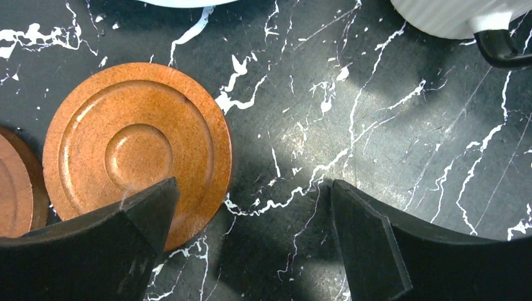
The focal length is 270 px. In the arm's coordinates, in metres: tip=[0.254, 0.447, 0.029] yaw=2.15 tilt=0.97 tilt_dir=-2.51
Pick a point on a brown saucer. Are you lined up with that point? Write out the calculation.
Brown saucer: at (137, 133)
Where the gripper would land if lowered vertically: (254, 185)
Offset right in the image ~ -0.068 m
Offset up in the image ~ 0.031 m
Image right, in the arm's axes = (cos(yaw), sin(yaw)) = (cos(2.15), sin(2.15)) = (-0.547, 0.837)
Image up, in the arm's axes = (-sin(yaw), cos(yaw)) = (-0.837, -0.547)
Move = offset right * image right + offset up * image up = -0.068 * (-0.547, 0.837) + 0.031 * (-0.837, -0.547) = (0.011, -0.074) m
Target = tip + move = (0.254, 0.447) + (0.011, -0.074) = (0.265, 0.373) m
Distance to move = sqrt(0.011**2 + (-0.074)**2) = 0.075 m
Lined up (within 0.02 m)? 0.075 >= 0.02, so no
